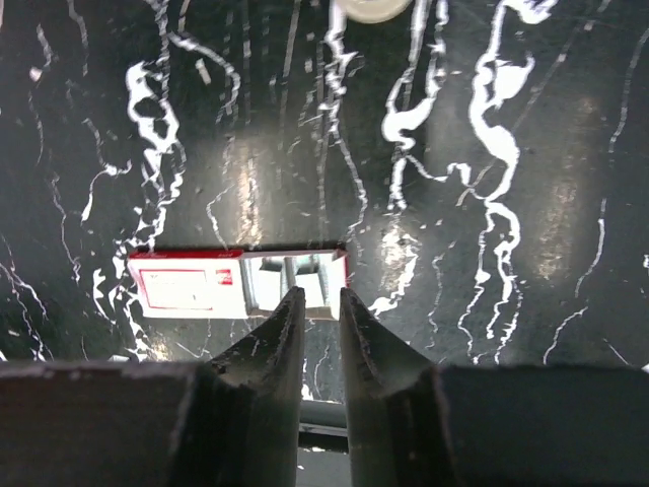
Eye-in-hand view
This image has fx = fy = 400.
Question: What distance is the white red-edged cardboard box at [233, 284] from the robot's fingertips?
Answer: 9.0 cm

